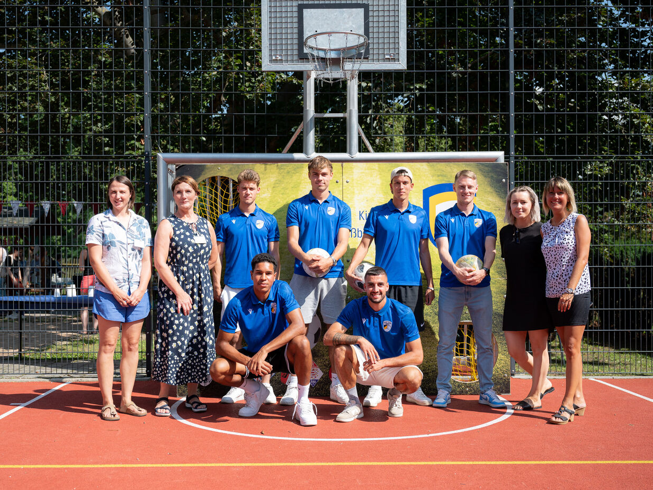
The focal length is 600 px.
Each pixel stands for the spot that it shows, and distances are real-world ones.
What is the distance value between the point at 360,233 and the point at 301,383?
1.80 metres

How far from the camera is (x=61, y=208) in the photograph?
7.03 meters

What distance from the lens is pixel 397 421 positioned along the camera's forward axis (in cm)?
511

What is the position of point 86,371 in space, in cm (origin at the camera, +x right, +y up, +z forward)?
(-294, -155, 742)

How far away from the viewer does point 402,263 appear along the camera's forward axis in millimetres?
5634

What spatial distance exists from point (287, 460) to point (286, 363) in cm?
121

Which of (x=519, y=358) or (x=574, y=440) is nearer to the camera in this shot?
(x=574, y=440)

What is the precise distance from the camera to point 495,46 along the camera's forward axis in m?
10.0

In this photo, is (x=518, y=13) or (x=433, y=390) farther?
(x=518, y=13)

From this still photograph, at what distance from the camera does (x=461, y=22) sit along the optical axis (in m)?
9.72

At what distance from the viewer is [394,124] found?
9.02 metres

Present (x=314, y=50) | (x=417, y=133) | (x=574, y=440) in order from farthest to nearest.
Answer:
(x=417, y=133), (x=314, y=50), (x=574, y=440)

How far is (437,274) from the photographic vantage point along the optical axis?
6.28m

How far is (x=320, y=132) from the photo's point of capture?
9547 mm

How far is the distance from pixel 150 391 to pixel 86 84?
672 cm

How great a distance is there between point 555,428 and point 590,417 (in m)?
0.53

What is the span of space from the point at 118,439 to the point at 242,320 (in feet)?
4.35

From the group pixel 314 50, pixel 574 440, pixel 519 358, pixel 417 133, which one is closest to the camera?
pixel 574 440

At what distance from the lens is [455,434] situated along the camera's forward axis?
4.73 m

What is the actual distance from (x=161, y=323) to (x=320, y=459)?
202 centimetres

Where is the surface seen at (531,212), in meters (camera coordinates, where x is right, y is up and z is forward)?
(1.84, 0.29, 5.43)

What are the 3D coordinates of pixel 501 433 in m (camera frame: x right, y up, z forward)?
(1.38, -1.48, 4.74)
